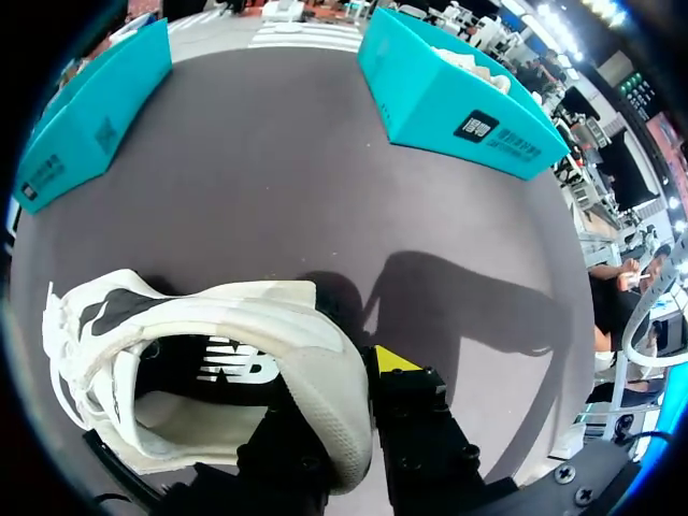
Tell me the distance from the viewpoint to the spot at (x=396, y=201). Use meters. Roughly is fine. 0.24m
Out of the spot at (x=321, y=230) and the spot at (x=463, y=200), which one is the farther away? The spot at (x=463, y=200)
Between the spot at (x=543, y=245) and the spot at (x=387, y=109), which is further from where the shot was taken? The spot at (x=543, y=245)
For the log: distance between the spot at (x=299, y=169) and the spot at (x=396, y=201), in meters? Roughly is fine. 0.11m
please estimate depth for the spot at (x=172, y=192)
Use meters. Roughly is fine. 0.17m
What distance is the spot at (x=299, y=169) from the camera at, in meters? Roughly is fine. 0.22m
